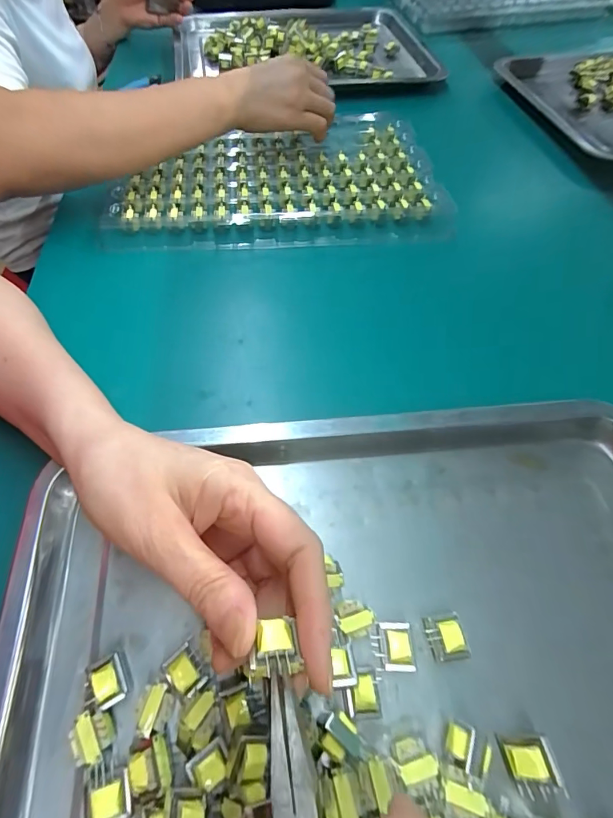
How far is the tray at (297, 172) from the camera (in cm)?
44.7
